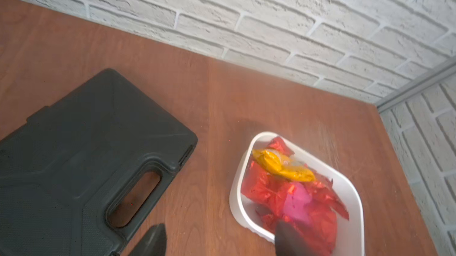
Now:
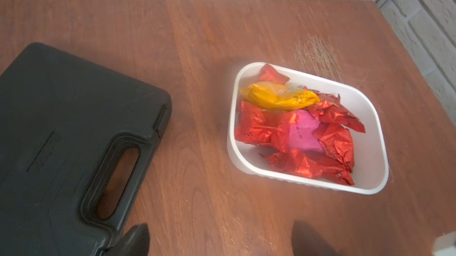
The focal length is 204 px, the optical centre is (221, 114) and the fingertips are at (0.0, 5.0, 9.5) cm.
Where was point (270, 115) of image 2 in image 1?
[272, 180]
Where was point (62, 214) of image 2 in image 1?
[92, 212]
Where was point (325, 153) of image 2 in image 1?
[311, 228]
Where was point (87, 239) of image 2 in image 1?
[105, 239]
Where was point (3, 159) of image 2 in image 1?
[63, 152]
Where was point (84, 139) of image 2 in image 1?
[125, 155]
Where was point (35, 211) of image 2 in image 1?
[73, 203]
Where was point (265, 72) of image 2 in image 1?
[275, 142]
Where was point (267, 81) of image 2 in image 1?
[276, 150]
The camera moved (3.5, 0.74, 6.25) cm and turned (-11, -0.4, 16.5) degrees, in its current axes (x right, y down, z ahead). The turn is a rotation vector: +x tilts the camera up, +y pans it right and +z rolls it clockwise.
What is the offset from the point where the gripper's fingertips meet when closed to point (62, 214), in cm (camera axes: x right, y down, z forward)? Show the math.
Same point in image 1: (92, 212)
Lens distortion: small
With the camera's turn undone = (92, 212) rotated by (11, 0.4, -16.5) degrees = (129, 196)
Disparity in x = 129 - 62 = 67 px
Pixels from centre = 129 - 221 = -92 px
Depth = (focal length × move right - pixels from centre × move ahead) / disparity = (204 × 3.5 - (-92) × 6.25) / 67 = (714 - (-575)) / 67 = 1289 / 67 = 19.2 cm
Right of the camera ≈ -15.1 cm
Down from the camera ≈ 8.9 cm
From the fingertips = (right, down, depth) - fingertips = (-15.1, 8.9, 19.2) - (0.0, 5.0, 9.5) = (-15.1, 3.9, 9.7) cm
Would closing now pinch that exact spot? no
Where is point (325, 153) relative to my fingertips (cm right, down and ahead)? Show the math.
Same point in image 1: (311, 228)
Lens distortion: small
With the camera's turn undone = (311, 228) rotated by (11, 0.4, -16.5) degrees = (328, 154)
Disparity in x = 328 - 325 = 3 px, too small to triangulate
Depth ≈ 31.0 cm
Right of the camera ≈ 15.7 cm
Down from the camera ≈ 5.5 cm
From the fingertips = (right, down, depth) - fingertips = (15.7, 5.5, 31.0) - (0.0, 5.0, 9.5) = (15.7, 0.5, 21.5) cm
Would closing now pinch that exact spot? no
